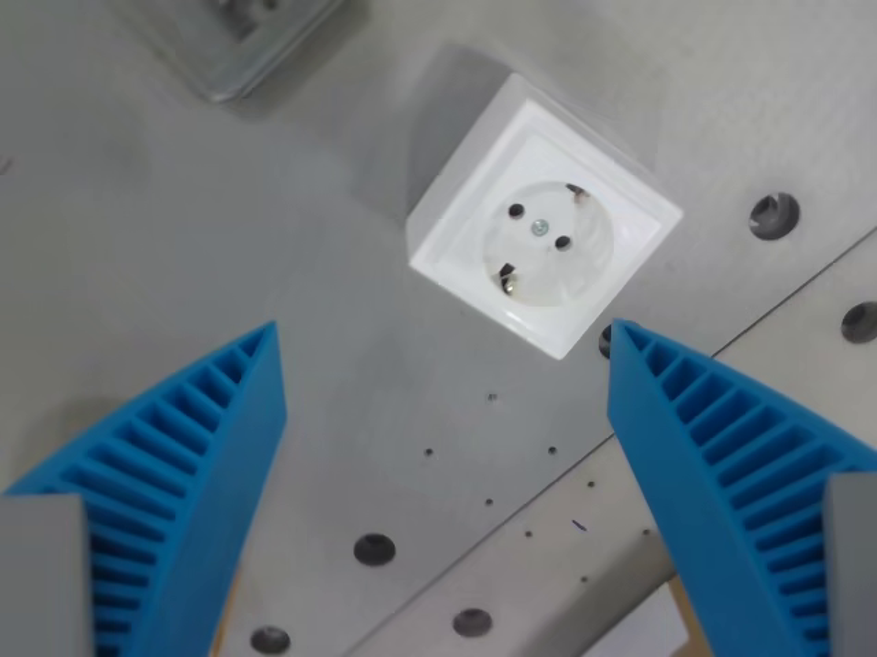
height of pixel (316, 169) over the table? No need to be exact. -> roughly 0 cm
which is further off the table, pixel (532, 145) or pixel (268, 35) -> pixel (532, 145)
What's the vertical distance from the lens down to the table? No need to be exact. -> roughly 29 cm
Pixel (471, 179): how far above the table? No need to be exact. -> roughly 5 cm
